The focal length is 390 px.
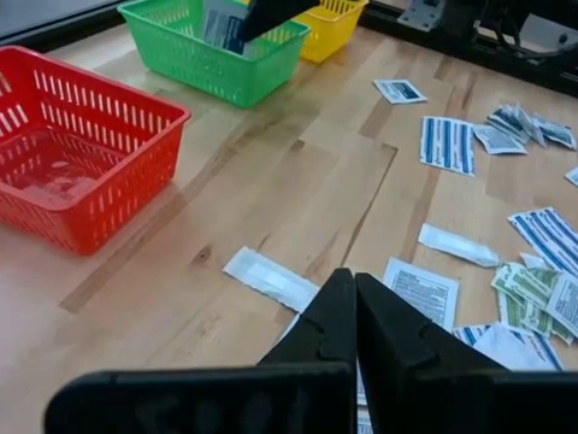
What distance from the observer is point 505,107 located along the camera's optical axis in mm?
438

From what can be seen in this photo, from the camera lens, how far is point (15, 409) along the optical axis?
0.185m

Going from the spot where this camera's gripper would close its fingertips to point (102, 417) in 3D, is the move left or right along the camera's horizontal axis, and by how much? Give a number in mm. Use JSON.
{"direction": "left", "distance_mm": 37}

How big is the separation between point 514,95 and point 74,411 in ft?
1.867

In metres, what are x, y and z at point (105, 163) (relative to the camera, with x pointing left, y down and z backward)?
(0.135, -0.040, -0.300)

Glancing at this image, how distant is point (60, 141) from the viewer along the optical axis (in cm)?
31.3

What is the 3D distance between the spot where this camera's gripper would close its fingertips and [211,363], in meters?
0.129

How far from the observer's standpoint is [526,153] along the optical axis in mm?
385

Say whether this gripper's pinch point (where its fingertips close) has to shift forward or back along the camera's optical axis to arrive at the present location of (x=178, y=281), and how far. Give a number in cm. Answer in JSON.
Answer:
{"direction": "forward", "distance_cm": 13.3}

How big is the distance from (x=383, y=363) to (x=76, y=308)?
0.202 m

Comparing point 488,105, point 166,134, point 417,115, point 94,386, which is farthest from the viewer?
point 488,105

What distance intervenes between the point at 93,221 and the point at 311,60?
33.7 centimetres

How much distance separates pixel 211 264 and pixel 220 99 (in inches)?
7.89

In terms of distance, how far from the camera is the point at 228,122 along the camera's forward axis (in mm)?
363

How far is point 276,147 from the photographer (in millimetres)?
345

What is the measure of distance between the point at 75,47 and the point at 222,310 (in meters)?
0.354

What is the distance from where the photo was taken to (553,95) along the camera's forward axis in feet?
1.625

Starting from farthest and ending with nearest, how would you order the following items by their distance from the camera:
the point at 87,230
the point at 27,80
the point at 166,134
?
the point at 27,80
the point at 166,134
the point at 87,230

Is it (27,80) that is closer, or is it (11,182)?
(11,182)

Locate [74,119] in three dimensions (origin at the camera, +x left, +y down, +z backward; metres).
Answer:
(0.162, -0.074, -0.310)

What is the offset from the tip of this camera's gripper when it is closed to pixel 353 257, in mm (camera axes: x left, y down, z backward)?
(-25, 8, -159)

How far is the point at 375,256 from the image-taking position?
0.270 meters

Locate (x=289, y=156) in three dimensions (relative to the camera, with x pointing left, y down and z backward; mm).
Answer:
(-1, -52, -339)

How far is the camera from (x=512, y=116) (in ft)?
1.400

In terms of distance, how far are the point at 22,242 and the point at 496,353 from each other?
0.295 metres

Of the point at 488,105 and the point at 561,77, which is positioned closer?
the point at 488,105

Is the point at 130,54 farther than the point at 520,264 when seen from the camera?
Yes
